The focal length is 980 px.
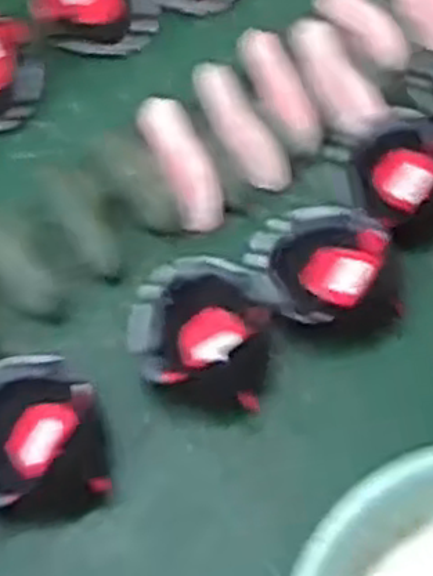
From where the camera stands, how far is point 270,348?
2.865 feet

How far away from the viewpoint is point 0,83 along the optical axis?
3.338 feet

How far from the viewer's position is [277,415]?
87.5 centimetres

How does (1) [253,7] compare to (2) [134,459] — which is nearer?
(2) [134,459]

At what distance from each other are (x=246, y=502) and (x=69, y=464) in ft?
0.503

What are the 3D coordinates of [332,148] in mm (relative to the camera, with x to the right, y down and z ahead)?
(120, -143, 993)

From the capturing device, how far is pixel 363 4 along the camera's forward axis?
105.6 centimetres

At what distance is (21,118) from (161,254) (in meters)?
0.223

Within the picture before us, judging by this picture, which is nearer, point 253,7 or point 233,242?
point 233,242

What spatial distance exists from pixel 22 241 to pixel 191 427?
235 millimetres

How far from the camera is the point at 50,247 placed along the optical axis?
3.050ft

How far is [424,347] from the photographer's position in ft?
2.964

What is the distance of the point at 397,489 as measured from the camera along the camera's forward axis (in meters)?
0.734

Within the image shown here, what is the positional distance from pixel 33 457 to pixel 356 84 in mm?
498

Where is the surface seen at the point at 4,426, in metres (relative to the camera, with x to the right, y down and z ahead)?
(-0.179, 0.114, 0.852)

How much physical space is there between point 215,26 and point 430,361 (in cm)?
46.1

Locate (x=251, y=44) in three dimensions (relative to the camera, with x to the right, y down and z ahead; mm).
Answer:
(36, -253, 995)

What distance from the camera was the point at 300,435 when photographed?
87.4 centimetres

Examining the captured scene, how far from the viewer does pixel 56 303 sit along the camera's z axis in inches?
35.54

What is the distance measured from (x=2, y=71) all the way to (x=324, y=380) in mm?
470
